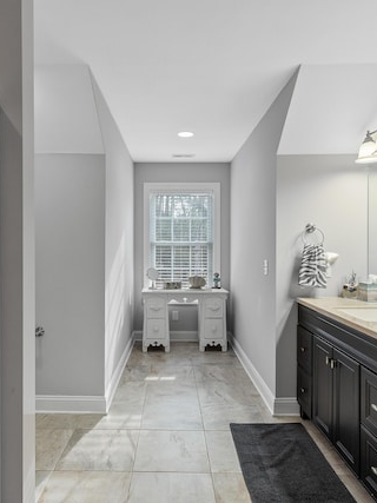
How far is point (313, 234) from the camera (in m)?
3.281
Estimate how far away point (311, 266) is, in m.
3.148
